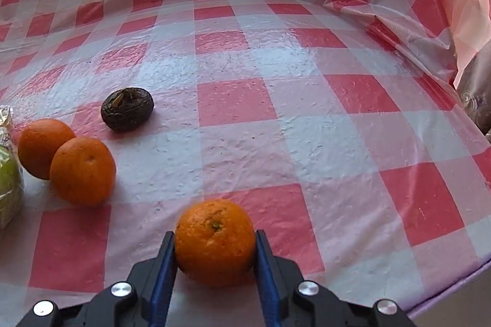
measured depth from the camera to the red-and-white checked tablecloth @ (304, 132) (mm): 176
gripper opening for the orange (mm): 33
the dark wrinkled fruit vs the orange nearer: orange
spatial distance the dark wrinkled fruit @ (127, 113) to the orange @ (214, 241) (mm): 123
